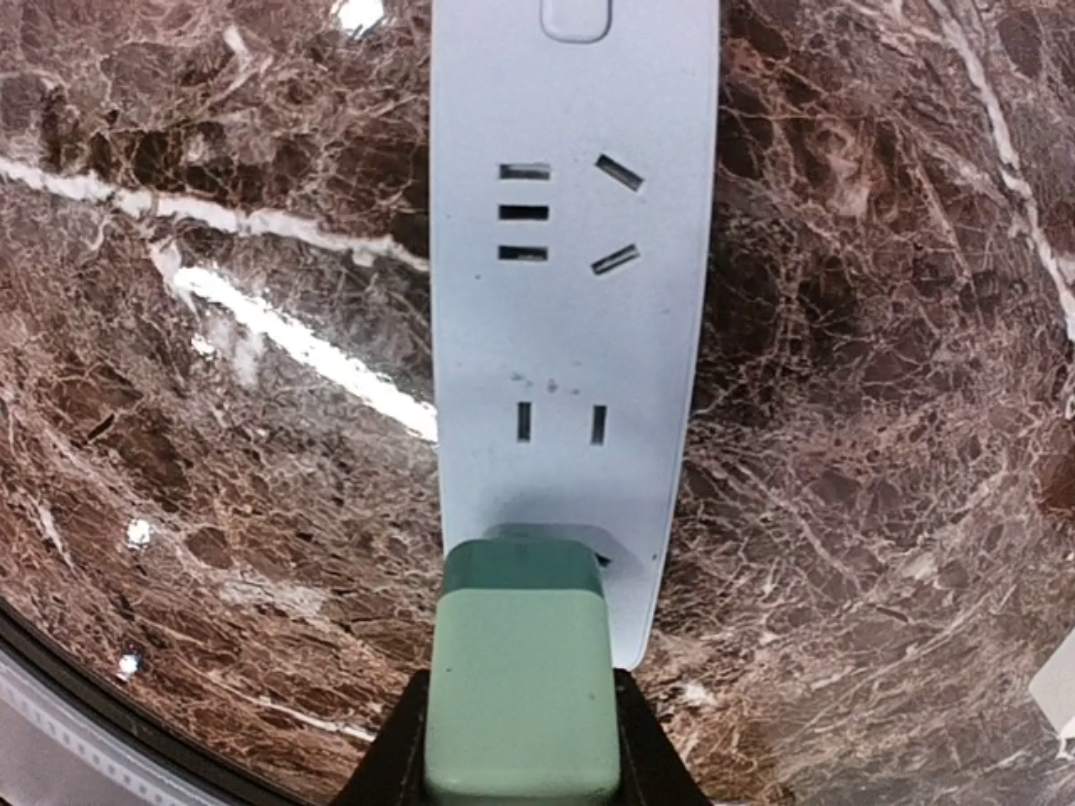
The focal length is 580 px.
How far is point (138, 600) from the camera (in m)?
0.17
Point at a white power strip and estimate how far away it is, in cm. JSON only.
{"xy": [576, 104], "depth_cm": 7.7}
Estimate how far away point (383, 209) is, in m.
0.11
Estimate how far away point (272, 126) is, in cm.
10.6
